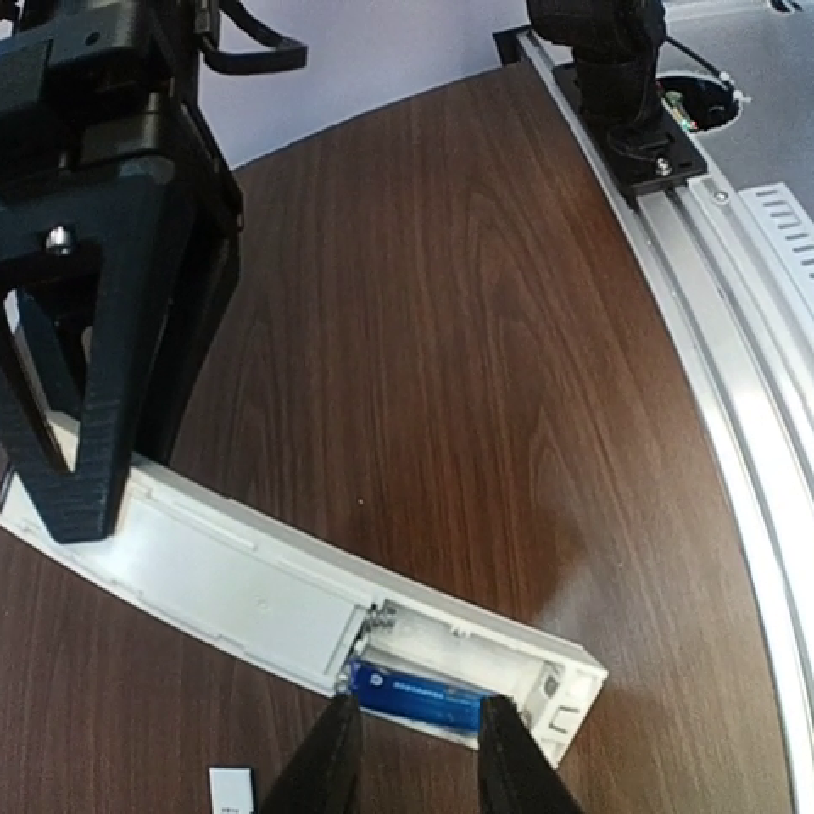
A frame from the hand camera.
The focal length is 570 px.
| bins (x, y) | no bins visible |
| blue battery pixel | column 424, row 702 |
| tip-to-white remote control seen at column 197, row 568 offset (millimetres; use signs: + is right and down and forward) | [-48, -11, 28] |
